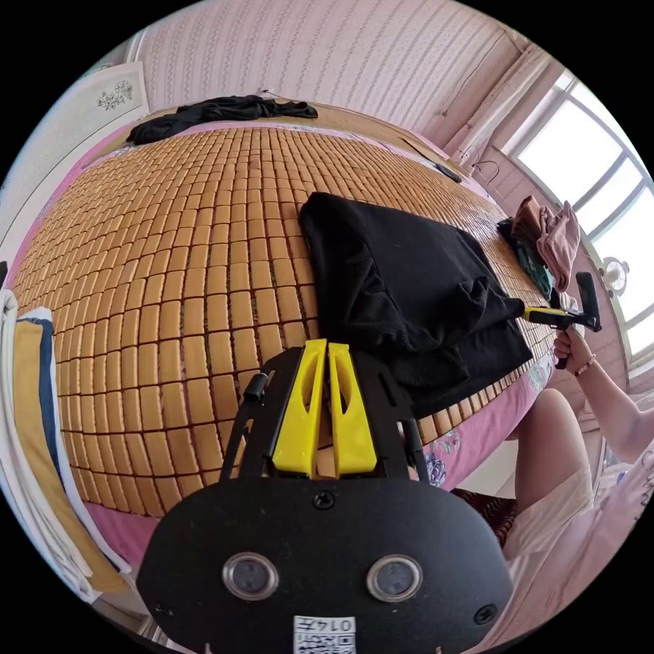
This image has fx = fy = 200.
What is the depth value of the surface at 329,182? Depth: 35.2 cm.
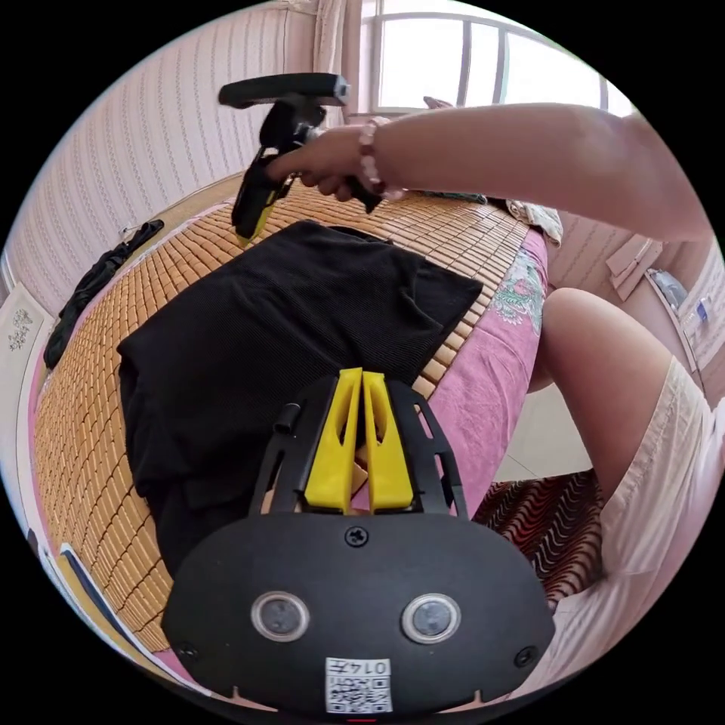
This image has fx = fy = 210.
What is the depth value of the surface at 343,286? Depth: 23.4 cm.
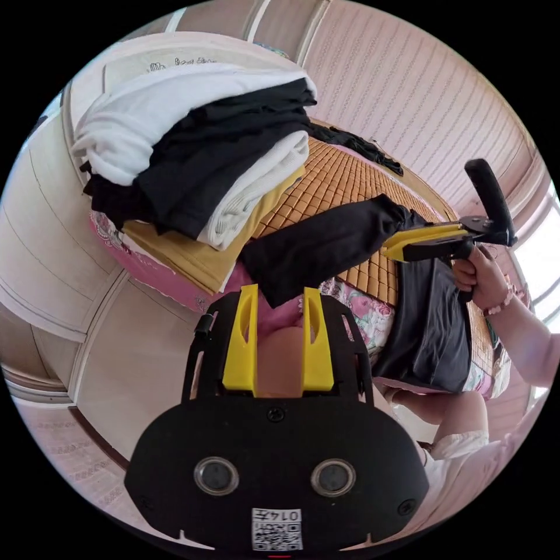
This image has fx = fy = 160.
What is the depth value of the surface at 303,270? Depth: 27.5 cm.
